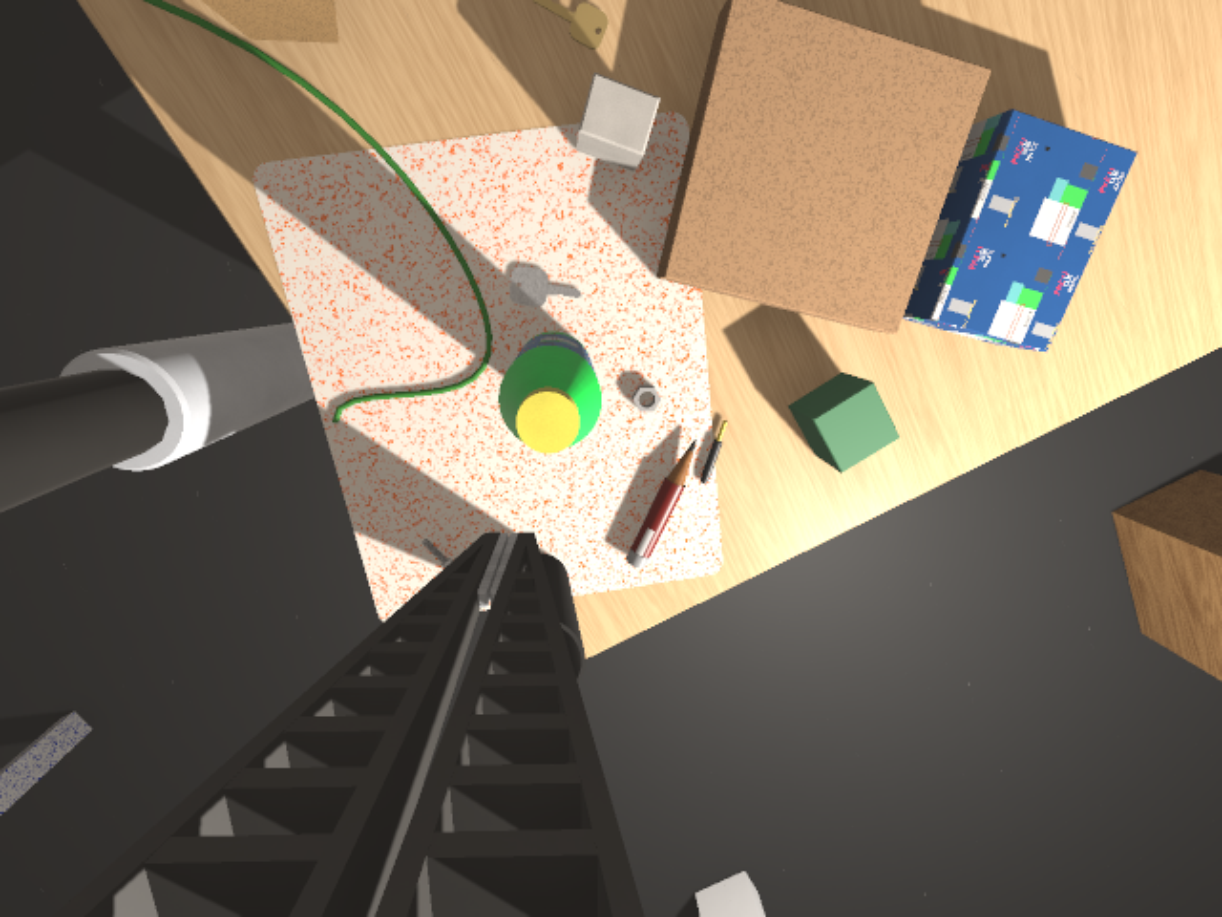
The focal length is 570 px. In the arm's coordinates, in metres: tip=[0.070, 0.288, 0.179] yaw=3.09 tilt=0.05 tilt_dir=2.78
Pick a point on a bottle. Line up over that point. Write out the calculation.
Bottle: at (550, 407)
Spot straight below the gripper: (532, 435)
Error right in the picture: about 0.009 m
Error up in the picture: about 0.013 m
Picture right, in the arm's axes = (cos(yaw), sin(yaw)) = (cos(3.09), sin(3.09)) = (-0.999, 0.052)
Picture up, in the arm's axes = (-sin(yaw), cos(yaw)) = (-0.052, -0.999)
Move = error right * picture right + error up * picture up = 0.009 * (-0.999, 0.052) + 0.013 * (-0.052, -0.999) = (-0.010, -0.013) m
Target = tip + move = (0.070, 0.288) + (-0.010, -0.013) = (0.060, 0.275) m
Distance to move = sqrt((-0.010)^2 + (-0.013)^2) = 0.016 m
Lined up to begin with (within 0.02 m)? 0.016 < 0.02, so yes
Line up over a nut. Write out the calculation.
Nut: at (646, 407)
Spot straight below the gripper: (532, 435)
Error right in the picture: about 0.079 m
Error up in the picture: about -0.023 m, ignoring height (the point only appears above the landing spot because of the viewpoint)
Picture right, in the arm's axes = (cos(yaw), sin(yaw)) = (cos(3.09), sin(3.09)) = (-0.999, 0.052)
Picture up, in the arm's axes = (-sin(yaw), cos(yaw)) = (-0.052, -0.999)
Move = error right * picture right + error up * picture up = 0.079 * (-0.999, 0.052) + (-0.023) * (-0.052, -0.999) = (-0.078, 0.027) m
Target = tip + move = (0.070, 0.288) + (-0.078, 0.027) = (-0.008, 0.315) m
Distance to move = sqrt((-0.078)^2 + 0.027^2) = 0.083 m
Lined up to begin with (within 0.02 m)? 0.083 >= 0.02, so no
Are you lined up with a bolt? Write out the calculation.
Bolt: at (436, 553)
Spot straight below the gripper: (532, 435)
Error right in the picture: about -0.094 m
Error up in the picture: about -0.145 m
Picture right, in the arm's axes = (cos(yaw), sin(yaw)) = (cos(3.09), sin(3.09)) = (-0.999, 0.052)
Picture up, in the arm's axes = (-sin(yaw), cos(yaw)) = (-0.052, -0.999)
Move = error right * picture right + error up * picture up = -0.094 * (-0.999, 0.052) + (-0.145) * (-0.052, -0.999) = (0.101, 0.140) m
Target = tip + move = (0.070, 0.288) + (0.101, 0.140) = (0.171, 0.428) m
Distance to move = sqrt(0.101^2 + 0.140^2) = 0.173 m
Lined up (within 0.02 m)? 0.173 >= 0.02, so no
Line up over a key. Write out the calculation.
Key: at (535, 287)
Spot straight below the gripper: (532, 435)
Error right in the picture: about -0.004 m
Error up in the picture: about 0.067 m
Picture right, in the arm's axes = (cos(yaw), sin(yaw)) = (cos(3.09), sin(3.09)) = (-0.999, 0.052)
Picture up, in the arm's axes = (-sin(yaw), cos(yaw)) = (-0.052, -0.999)
Move = error right * picture right + error up * picture up = -0.004 * (-0.999, 0.052) + 0.067 * (-0.052, -0.999) = (0.001, -0.067) m
Target = tip + move = (0.070, 0.288) + (0.001, -0.067) = (0.071, 0.221) m
Distance to move = sqrt(0.001^2 + (-0.067)^2) = 0.067 m
Lined up to begin with (within 0.02 m)? 0.067 >= 0.02, so no
